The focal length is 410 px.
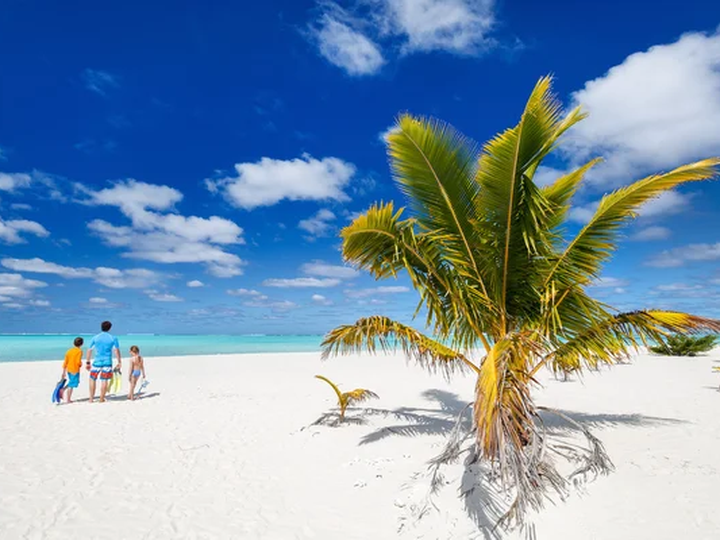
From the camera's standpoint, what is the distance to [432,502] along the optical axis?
439cm

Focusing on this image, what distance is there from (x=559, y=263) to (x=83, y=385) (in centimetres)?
1440

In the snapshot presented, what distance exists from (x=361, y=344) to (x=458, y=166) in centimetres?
286

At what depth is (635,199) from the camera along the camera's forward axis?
17.1 feet

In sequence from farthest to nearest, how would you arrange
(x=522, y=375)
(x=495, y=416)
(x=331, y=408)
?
1. (x=331, y=408)
2. (x=522, y=375)
3. (x=495, y=416)

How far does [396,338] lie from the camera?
19.2 ft

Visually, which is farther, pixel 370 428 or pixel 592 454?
pixel 370 428

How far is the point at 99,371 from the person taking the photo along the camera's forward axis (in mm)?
9800

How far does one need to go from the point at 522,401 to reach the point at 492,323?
1553 millimetres

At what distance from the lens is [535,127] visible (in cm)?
475

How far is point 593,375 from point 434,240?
40.8 ft

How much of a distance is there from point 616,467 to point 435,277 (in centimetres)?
341

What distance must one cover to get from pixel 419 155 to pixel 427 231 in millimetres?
1195

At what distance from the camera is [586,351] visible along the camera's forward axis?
524cm

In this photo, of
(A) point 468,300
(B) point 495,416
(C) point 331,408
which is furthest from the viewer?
(C) point 331,408

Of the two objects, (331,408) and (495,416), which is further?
(331,408)

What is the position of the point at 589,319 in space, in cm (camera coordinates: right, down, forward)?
(305, 65, 533)

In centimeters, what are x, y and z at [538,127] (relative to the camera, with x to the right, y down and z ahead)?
(211, -168, 477)

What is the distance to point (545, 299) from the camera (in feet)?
17.6

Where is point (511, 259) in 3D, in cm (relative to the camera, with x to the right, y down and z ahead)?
(214, -14, 571)

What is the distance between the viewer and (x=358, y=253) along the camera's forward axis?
6459 millimetres

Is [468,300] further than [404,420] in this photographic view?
No

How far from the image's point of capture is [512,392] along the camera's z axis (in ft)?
15.0
